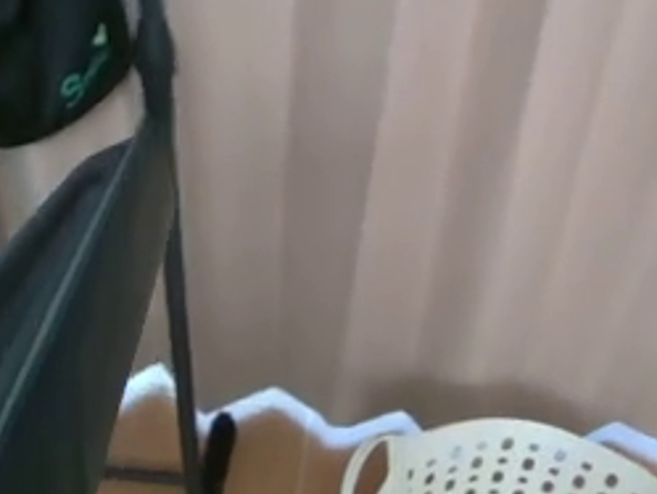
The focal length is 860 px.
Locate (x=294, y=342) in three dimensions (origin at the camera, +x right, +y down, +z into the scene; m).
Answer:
(-0.046, 0.144, 1.334)

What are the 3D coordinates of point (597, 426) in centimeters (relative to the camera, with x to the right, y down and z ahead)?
(44.9, 29.7, 138.0)

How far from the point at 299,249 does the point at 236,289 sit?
0.12 meters

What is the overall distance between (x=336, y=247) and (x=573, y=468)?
423 mm

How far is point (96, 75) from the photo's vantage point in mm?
942

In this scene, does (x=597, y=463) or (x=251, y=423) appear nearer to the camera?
(x=597, y=463)

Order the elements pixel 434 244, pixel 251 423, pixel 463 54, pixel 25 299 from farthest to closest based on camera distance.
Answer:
1. pixel 251 423
2. pixel 434 244
3. pixel 463 54
4. pixel 25 299

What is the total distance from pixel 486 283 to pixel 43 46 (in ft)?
2.04

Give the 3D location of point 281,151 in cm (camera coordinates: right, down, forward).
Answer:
(-5.6, -12.4, 110.7)

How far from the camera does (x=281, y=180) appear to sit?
1.14 meters

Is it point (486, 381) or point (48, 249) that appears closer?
point (48, 249)

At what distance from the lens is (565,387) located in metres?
1.30

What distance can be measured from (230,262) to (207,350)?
0.18m

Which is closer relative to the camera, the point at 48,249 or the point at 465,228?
the point at 48,249

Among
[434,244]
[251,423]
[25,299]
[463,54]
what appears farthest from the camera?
[251,423]

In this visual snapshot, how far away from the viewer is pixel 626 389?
1.31 metres

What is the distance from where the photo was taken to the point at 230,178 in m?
1.11

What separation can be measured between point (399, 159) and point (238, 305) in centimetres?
39.0

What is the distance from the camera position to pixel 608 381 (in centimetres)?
129.8

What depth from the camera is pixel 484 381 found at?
1.30m

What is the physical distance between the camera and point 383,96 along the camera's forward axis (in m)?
0.95

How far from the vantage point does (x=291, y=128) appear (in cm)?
107.7

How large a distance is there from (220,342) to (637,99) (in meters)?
0.71
